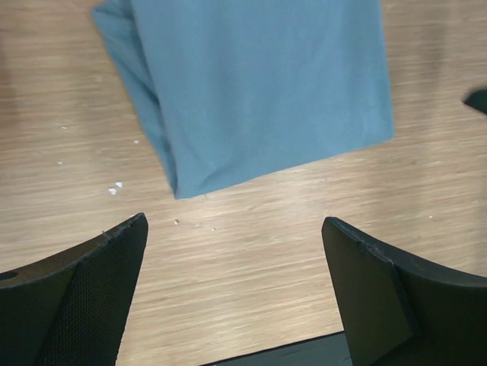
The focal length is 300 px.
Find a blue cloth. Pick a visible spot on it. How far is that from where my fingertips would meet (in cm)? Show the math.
Where the fingertips would meet: pixel (237, 221), depth ≈ 14.9 cm
Blue cloth: pixel (247, 89), depth ≈ 32.8 cm
Ahead = object depth - fingertip depth = 32.8 - 14.9 = 17.9 cm
Right of the fingertips ≈ 0.7 cm
Down from the fingertips ≈ -12.3 cm
Straight-line distance = sqrt(ahead^2 + right^2 + down^2) = sqrt(17.9^2 + 0.7^2 + (-12.3)^2) = 21.7 cm
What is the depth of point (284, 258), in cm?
39.6
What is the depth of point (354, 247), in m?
0.109
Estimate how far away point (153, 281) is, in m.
0.365
